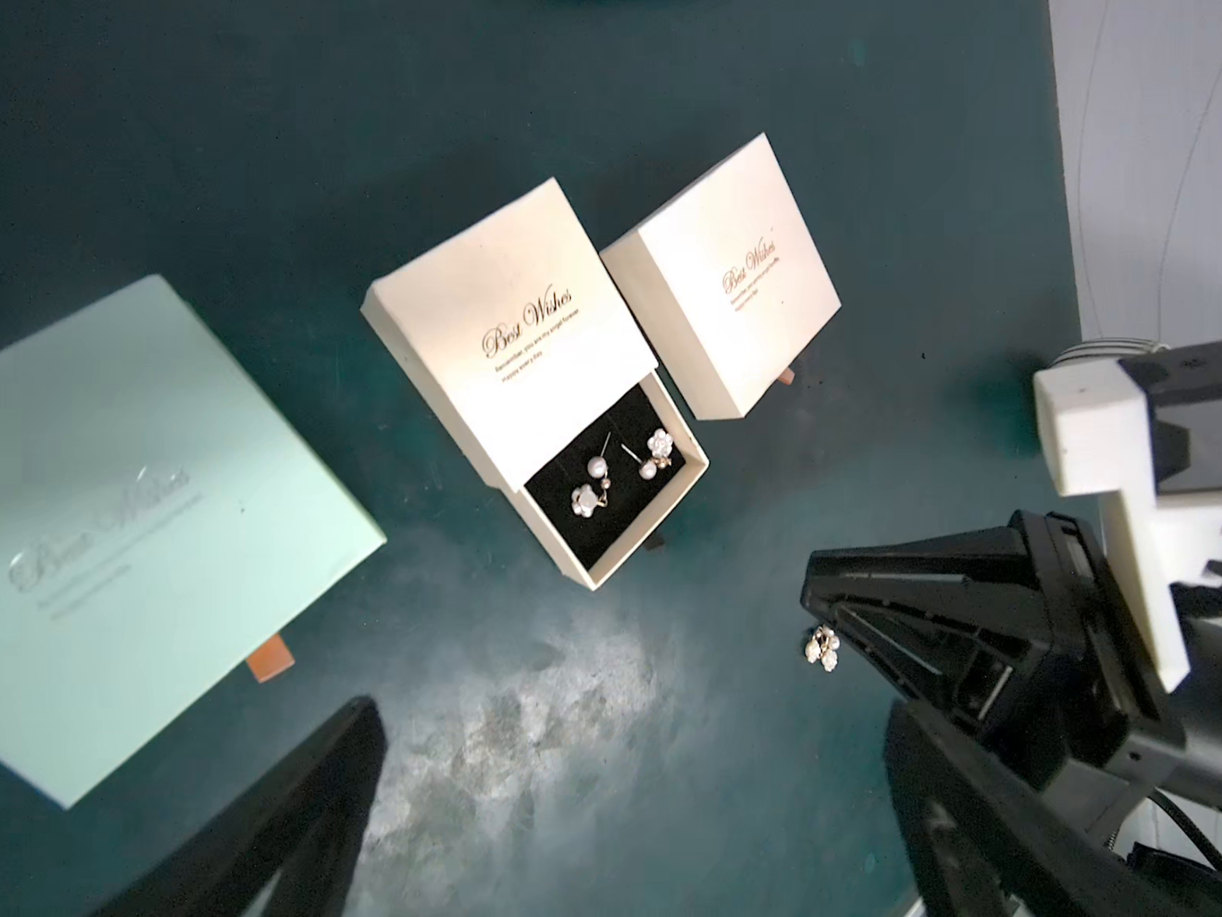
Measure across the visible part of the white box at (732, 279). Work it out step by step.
True span: about 8.9 cm
Edge pixels: (680, 192), (785, 367)
Span in the image = sqrt((785 - 680)^2 + (367 - 192)^2) = 204 px
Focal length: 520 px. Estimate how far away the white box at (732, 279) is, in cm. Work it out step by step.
Depth = focal length * true span / span in the image = 520 * 8.9 / 204 = 22.7 cm
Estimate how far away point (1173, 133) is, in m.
0.466
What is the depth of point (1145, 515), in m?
0.141
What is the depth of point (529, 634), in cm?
22.5
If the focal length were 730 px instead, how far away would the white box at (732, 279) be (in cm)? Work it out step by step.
Depth = focal length * true span / span in the image = 730 * 8.9 / 204 = 31.8 cm
